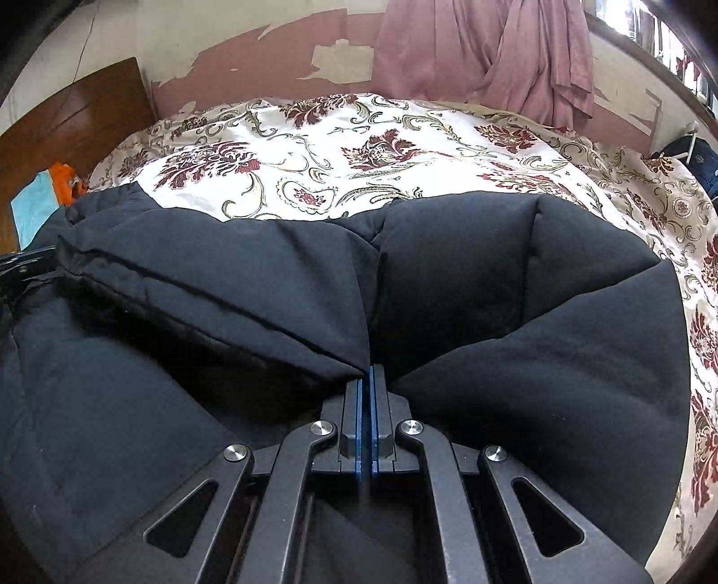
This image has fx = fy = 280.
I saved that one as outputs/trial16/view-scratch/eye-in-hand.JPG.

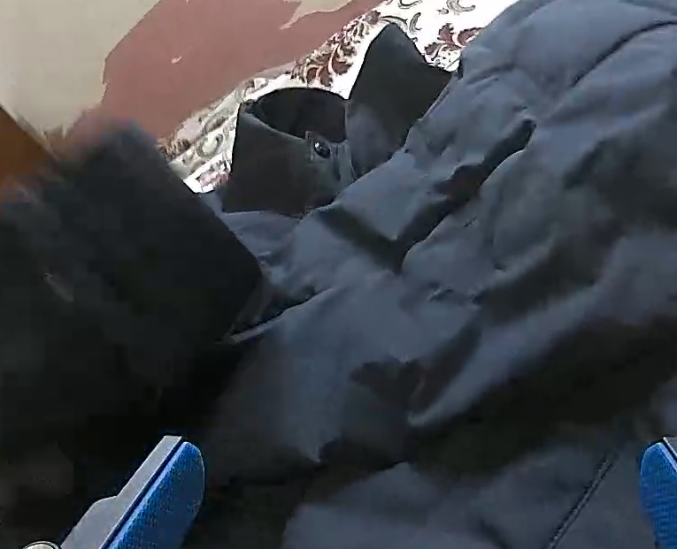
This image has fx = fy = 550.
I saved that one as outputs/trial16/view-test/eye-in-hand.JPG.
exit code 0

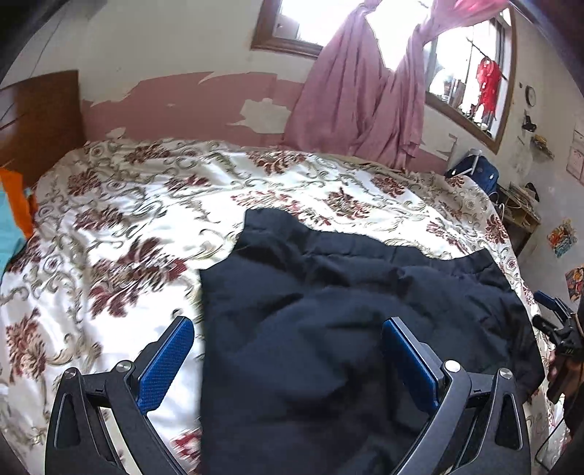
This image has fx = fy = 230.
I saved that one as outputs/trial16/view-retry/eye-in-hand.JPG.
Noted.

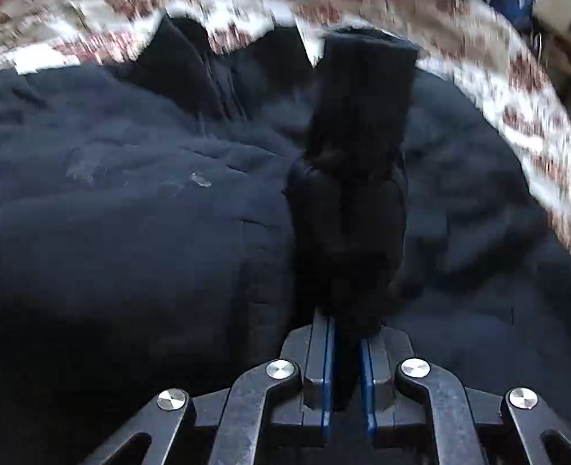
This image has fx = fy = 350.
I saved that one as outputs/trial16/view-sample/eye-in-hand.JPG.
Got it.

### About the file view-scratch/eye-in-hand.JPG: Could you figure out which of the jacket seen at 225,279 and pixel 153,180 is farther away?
Pixel 153,180

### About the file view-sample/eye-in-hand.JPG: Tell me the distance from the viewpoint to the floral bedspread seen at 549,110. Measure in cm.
74.6 centimetres

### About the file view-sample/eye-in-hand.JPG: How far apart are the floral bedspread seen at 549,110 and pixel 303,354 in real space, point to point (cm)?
105.2 centimetres

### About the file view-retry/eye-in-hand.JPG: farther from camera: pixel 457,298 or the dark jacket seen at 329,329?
Pixel 457,298

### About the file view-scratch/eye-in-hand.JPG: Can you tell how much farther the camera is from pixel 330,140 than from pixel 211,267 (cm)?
33.1 centimetres

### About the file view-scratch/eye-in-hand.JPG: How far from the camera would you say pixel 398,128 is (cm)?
44.5 centimetres

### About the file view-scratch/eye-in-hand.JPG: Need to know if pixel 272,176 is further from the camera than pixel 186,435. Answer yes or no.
Yes

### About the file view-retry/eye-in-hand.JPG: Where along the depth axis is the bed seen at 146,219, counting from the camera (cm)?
35.8 centimetres

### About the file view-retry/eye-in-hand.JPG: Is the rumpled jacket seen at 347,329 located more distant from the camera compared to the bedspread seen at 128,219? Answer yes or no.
No

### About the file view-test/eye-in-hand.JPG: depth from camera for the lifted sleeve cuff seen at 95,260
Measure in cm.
19.7 centimetres

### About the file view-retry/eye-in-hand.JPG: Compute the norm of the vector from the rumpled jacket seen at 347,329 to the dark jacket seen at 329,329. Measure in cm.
1.4 centimetres

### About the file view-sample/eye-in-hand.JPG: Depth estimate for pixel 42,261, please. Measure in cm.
11.7 centimetres

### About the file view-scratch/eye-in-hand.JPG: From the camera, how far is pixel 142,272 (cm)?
9.1 centimetres

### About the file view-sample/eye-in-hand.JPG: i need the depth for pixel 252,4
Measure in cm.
69.9 centimetres

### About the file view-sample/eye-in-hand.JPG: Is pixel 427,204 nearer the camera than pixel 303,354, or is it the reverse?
Pixel 303,354

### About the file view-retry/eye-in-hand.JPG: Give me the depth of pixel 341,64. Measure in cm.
68.2 centimetres

